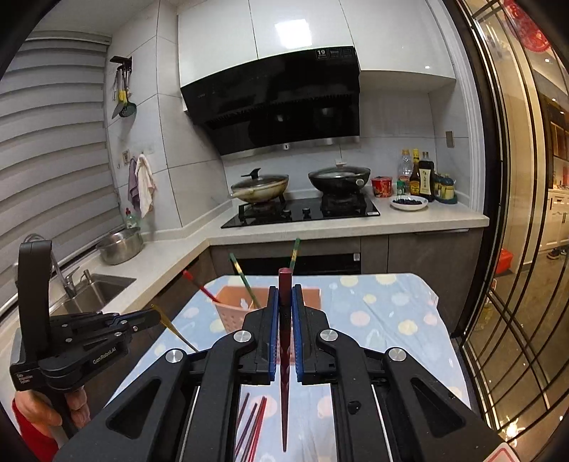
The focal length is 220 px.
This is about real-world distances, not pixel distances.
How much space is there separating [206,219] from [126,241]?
479mm

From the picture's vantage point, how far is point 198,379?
6.3 centimetres

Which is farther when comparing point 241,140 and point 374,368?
point 241,140

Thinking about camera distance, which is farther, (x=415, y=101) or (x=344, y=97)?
(x=415, y=101)

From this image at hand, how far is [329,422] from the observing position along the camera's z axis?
0.249 meters

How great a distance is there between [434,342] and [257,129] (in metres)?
1.286

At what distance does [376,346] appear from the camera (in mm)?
377

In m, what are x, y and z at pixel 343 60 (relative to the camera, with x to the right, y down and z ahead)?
(0.255, -0.790, 0.714)

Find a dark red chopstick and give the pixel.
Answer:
(285, 341)

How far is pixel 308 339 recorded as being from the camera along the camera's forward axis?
79 mm

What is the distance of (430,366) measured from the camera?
290mm

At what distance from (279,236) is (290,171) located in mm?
627

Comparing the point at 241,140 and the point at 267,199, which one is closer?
the point at 267,199

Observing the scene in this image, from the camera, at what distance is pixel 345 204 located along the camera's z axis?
1.061m

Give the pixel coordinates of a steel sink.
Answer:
(94,289)

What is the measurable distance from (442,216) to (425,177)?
28.0 centimetres

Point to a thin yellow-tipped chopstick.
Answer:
(170,324)

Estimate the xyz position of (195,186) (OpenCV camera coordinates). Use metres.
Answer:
(-0.492, -0.288, 1.116)

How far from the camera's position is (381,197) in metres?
1.159

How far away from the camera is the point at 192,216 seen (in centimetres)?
108.6
